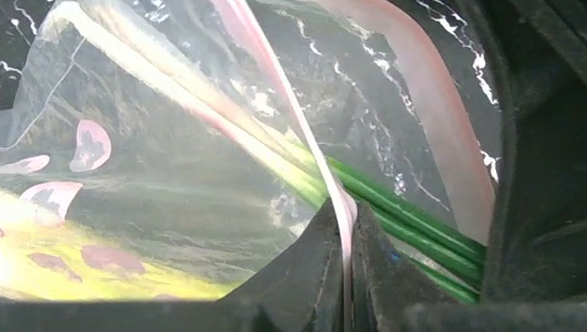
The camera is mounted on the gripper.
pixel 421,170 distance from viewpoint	38.7 cm
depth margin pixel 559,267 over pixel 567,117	2.3 cm
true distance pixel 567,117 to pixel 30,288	30.3 cm
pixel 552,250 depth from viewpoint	14.4 cm
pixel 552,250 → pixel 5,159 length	31.4 cm
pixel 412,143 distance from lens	38.9 cm
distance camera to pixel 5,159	33.9 cm
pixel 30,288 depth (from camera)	32.0 cm
